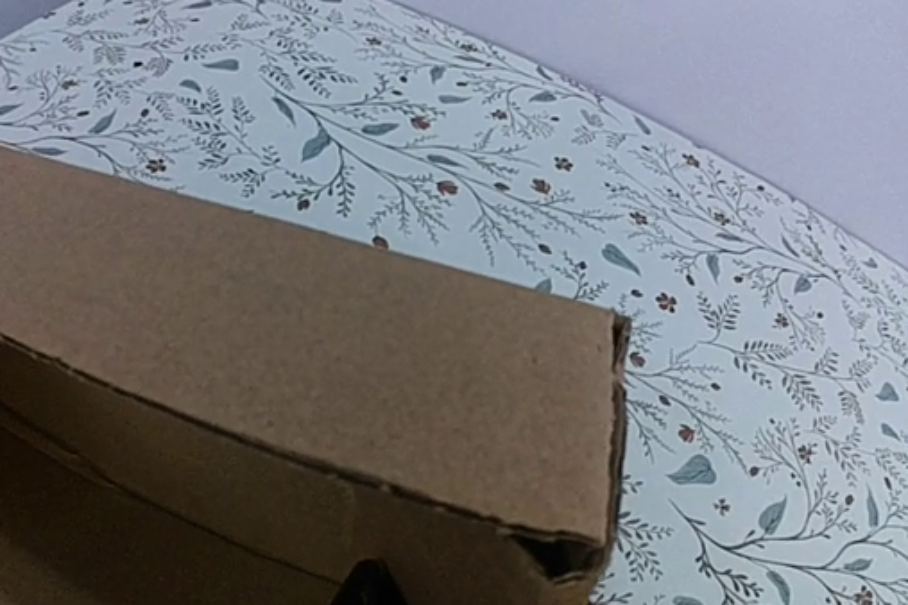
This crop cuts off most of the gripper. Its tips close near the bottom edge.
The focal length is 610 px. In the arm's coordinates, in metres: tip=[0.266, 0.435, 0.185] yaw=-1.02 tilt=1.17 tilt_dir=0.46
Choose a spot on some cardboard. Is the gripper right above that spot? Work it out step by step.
Cardboard: at (185, 407)
Where the gripper would land: (455, 582)
Offset right in the image ≈ -0.038 m
Offset up in the image ≈ 0.006 m
Image right, in the arm's axes = (cos(yaw), sin(yaw)) = (cos(-1.02), sin(-1.02)) = (0.523, -0.852)
Image up, in the arm's axes = (-sin(yaw), cos(yaw)) = (0.852, 0.523)
Move = offset right × image right + offset up × image up = -0.038 × (0.523, -0.852) + 0.006 × (0.852, 0.523) = (-0.015, 0.036) m
Target = tip + move = (0.266, 0.435) + (-0.015, 0.036) = (0.251, 0.471) m
Length of the move = √((-0.015)² + 0.036²) = 0.039 m
Lined up (within 0.02 m)? 0.039 ≥ 0.02, so no
